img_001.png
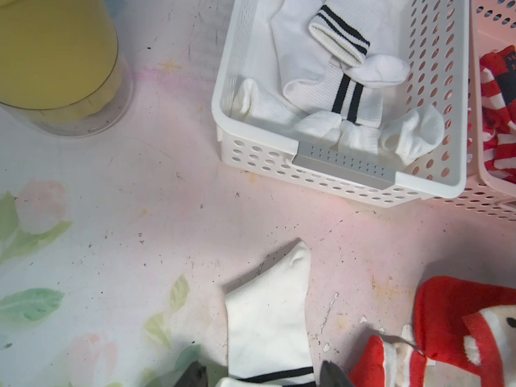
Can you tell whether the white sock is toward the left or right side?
Right
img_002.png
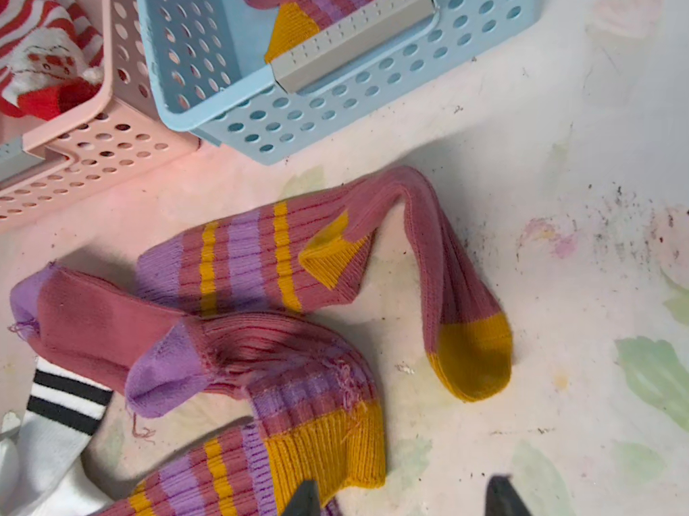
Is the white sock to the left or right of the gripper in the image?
Left
